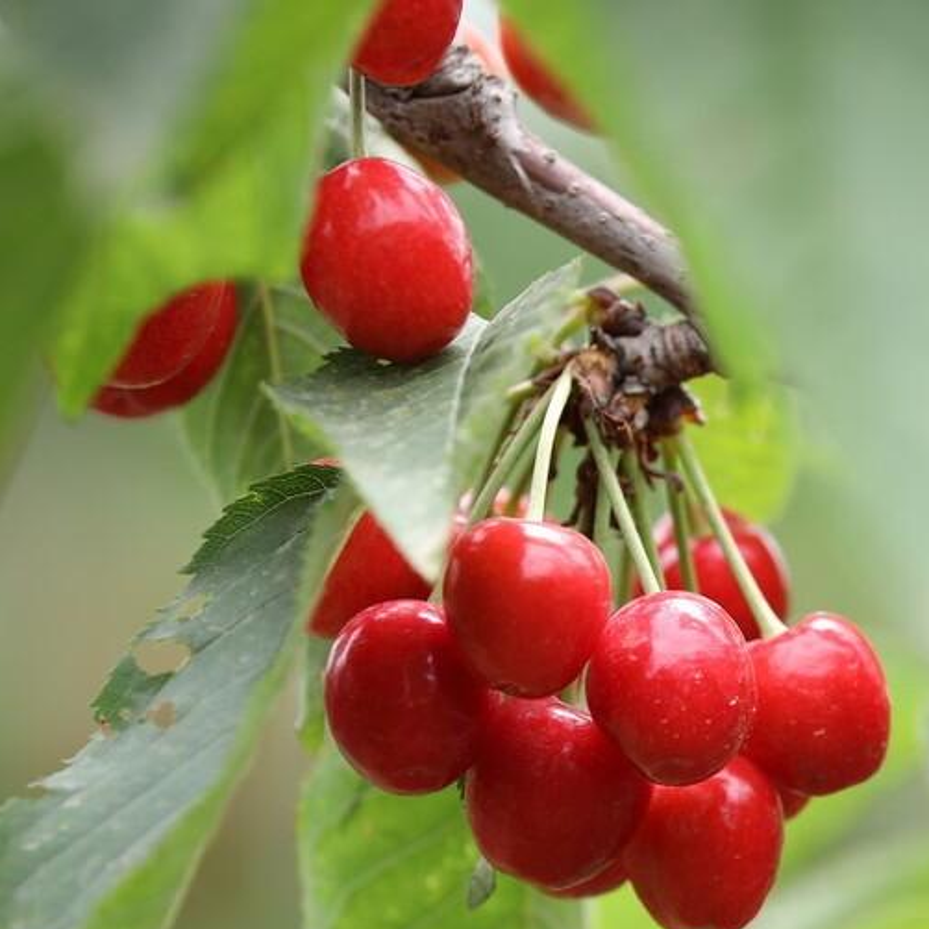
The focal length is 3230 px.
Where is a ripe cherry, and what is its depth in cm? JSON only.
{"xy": [387, 260], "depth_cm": 25.6}
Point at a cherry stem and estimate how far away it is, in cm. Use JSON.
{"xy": [728, 541], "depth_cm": 28.3}
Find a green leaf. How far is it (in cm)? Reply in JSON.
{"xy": [134, 815], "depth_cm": 23.9}
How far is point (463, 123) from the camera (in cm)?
27.4
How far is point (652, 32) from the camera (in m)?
0.188
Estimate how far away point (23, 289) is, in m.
0.194
